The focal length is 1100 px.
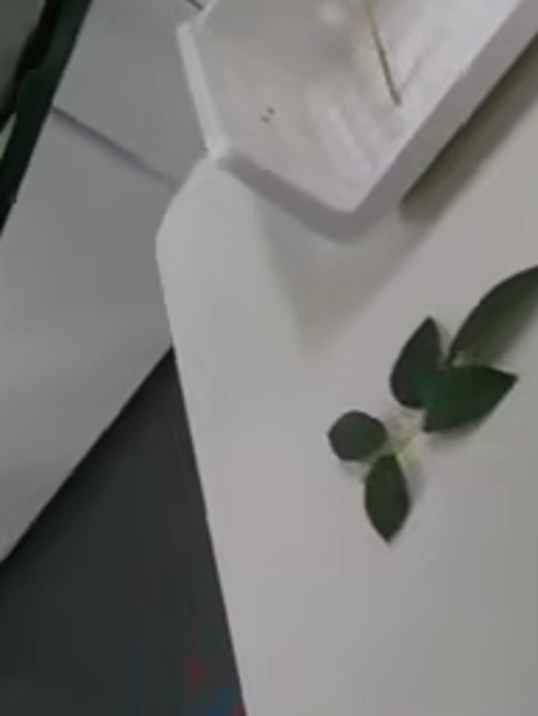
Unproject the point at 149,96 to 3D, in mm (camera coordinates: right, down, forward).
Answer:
(-267, -584, 2422)

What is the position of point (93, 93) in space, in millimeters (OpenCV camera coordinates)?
(-387, -583, 2390)

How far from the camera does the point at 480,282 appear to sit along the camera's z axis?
57.2 centimetres

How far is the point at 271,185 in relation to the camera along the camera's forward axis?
64.6cm

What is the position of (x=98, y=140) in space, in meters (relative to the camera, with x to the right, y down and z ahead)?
(-0.383, -0.490, 2.450)

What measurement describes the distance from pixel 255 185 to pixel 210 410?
190 millimetres

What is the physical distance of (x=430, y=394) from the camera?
55.9 cm

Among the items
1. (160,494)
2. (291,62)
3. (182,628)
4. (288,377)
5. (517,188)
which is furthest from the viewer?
(160,494)

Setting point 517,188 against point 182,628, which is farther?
point 182,628

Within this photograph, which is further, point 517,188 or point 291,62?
point 291,62

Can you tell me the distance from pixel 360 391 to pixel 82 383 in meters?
2.27

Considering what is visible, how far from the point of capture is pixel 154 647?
2350mm

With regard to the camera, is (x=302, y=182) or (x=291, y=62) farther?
(x=291, y=62)

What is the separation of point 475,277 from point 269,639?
0.22m

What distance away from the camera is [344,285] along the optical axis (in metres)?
0.69

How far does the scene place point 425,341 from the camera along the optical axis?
58.7cm

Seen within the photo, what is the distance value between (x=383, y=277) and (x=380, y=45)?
0.23m

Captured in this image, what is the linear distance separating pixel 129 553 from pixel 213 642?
1.730ft

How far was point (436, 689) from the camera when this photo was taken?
465 mm

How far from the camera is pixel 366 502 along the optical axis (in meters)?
0.56

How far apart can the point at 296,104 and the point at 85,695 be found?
6.538 feet

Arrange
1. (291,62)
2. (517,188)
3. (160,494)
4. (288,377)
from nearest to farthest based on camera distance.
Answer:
(517,188), (288,377), (291,62), (160,494)

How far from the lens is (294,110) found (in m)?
0.82
